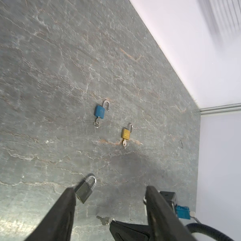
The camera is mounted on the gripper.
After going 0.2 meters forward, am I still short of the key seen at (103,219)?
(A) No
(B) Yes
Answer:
A
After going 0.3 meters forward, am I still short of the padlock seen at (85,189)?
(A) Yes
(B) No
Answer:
B
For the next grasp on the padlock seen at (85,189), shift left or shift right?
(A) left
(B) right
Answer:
A
